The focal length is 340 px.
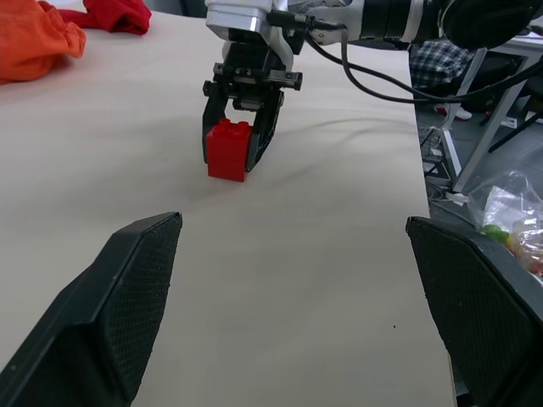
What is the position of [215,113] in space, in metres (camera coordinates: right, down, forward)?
(-0.049, -0.079, 0.286)

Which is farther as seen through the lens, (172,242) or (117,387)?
(172,242)

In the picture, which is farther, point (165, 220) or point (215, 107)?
point (215, 107)

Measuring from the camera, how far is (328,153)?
0.327 meters

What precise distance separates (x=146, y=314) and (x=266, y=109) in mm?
244

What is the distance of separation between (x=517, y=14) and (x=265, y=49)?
21.2 cm

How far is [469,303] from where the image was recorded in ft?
0.231

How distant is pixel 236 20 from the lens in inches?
9.39

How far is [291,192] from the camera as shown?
0.271 m

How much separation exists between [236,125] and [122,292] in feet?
0.737

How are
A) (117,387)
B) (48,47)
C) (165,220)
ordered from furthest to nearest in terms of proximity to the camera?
1. (48,47)
2. (165,220)
3. (117,387)

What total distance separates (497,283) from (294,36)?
296 mm

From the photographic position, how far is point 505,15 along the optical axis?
0.277 metres

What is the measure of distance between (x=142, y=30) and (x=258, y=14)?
47.4 centimetres

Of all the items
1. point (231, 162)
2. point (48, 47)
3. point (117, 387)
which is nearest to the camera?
point (117, 387)

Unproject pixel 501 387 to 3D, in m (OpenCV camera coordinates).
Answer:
(0.043, 0.034, 0.062)

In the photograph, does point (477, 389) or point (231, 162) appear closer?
point (477, 389)

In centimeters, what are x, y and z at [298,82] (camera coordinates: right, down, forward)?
(2.3, -10.5, 28.6)

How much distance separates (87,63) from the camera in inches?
18.50

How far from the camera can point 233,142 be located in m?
0.262

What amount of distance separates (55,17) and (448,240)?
512mm

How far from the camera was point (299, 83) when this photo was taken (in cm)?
28.7

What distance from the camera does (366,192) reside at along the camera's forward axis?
0.931 feet
